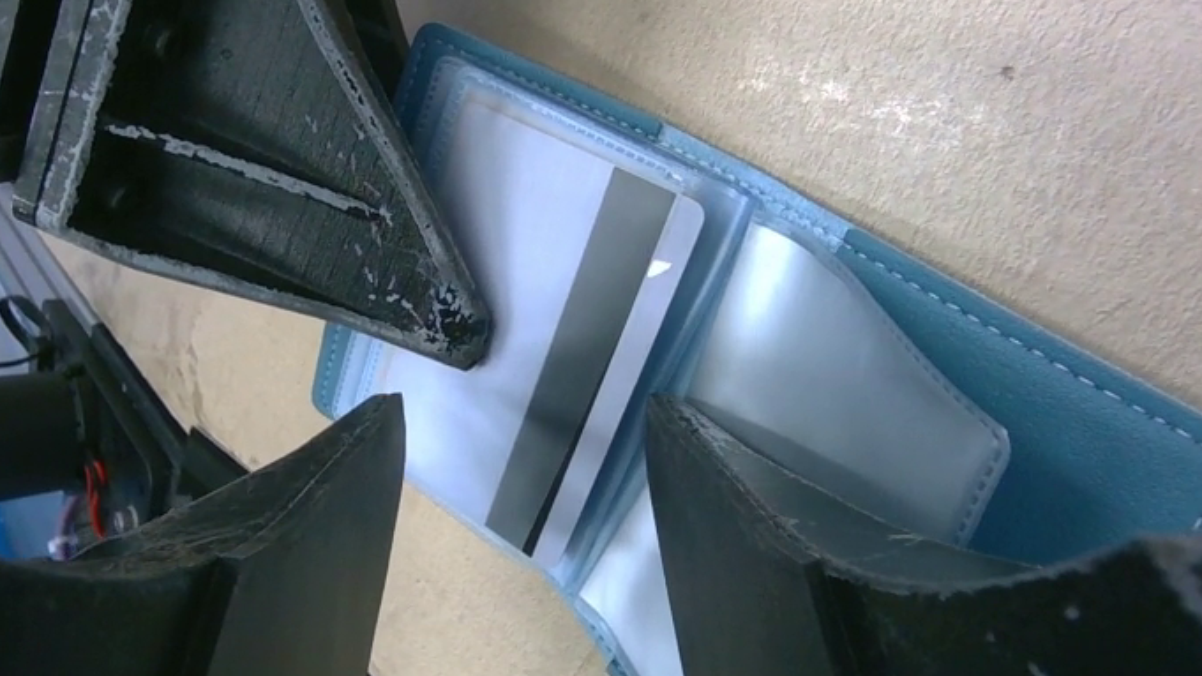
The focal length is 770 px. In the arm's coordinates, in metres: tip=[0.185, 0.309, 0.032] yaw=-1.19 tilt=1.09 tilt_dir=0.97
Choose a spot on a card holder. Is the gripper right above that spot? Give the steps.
Card holder: at (816, 329)
Going straight down, the gripper lands at: (546, 414)
Gap right in the image ≈ 0.050 m
Gap up in the image ≈ 0.018 m
Image right, in the arm's axes = (cos(yaw), sin(yaw)) = (cos(-1.19), sin(-1.19)) = (0.372, -0.928)
Image up, in the arm's axes = (-sin(yaw), cos(yaw)) = (0.928, 0.372)
Move = gap right × image right + gap up × image up = 0.050 × (0.372, -0.928) + 0.018 × (0.928, 0.372) = (0.035, -0.040) m
Target = tip + move = (0.185, 0.309) + (0.035, -0.040) = (0.220, 0.269) m
Length of the move = √(0.035² + (-0.040)²) = 0.053 m
Lined up (within 0.02 m)? 0.053 ≥ 0.02, so no
